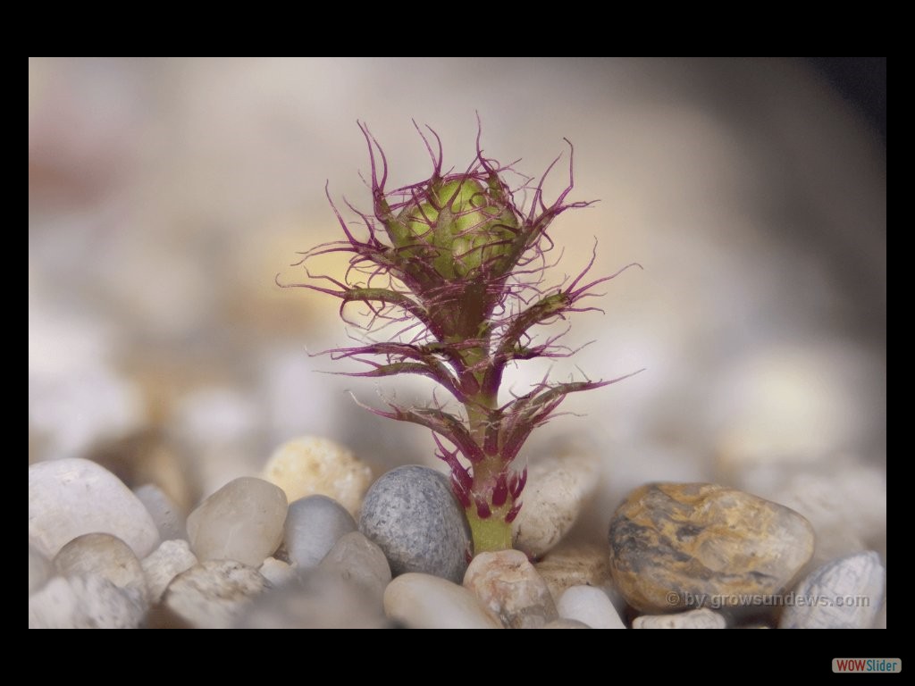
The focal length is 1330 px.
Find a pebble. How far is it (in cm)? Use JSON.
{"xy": [702, 547], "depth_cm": 6.3}
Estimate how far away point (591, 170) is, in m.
0.075
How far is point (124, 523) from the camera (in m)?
0.068
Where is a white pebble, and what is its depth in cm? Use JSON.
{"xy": [84, 506], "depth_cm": 6.7}
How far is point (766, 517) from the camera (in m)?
0.064
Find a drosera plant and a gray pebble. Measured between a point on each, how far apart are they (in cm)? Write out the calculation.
Drosera plant: at (460, 313), depth: about 6.3 cm
Gray pebble: at (417, 522), depth: about 6.4 cm
Gap across the image: about 1.0 cm
Depth gap = 6.4 - 6.3 = 0.1 cm
Total distance = sqrt(gap across the image^2 + depth gap^2) = sqrt(1.0^2 + 0.1^2) = 1.0 cm
